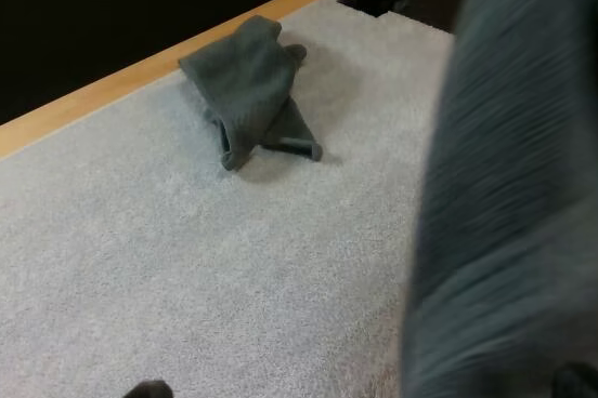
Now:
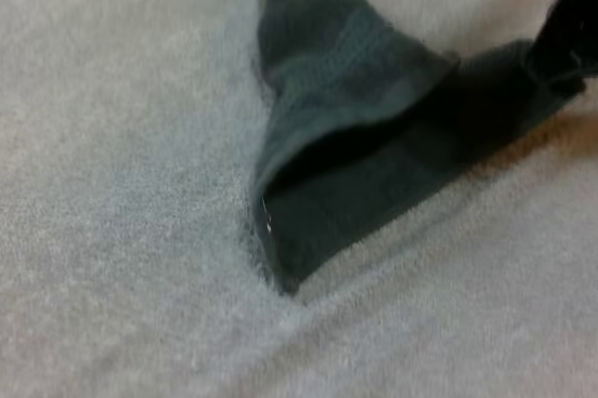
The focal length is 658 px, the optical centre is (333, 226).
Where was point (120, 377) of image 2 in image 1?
out of view
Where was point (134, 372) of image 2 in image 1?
out of view
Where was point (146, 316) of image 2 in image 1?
out of view
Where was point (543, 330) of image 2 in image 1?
out of view
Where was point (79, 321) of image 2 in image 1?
out of view
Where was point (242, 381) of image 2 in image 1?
out of view
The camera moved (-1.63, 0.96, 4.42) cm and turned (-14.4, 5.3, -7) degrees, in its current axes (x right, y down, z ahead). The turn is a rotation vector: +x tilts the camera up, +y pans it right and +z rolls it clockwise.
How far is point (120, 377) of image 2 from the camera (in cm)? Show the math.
Same point in image 1: out of view, so can't triangulate
Estimated depth ≈ 34.1 cm
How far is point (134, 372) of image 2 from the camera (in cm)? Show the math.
Same point in image 1: out of view, so can't triangulate
Estimated depth ≈ 34.4 cm
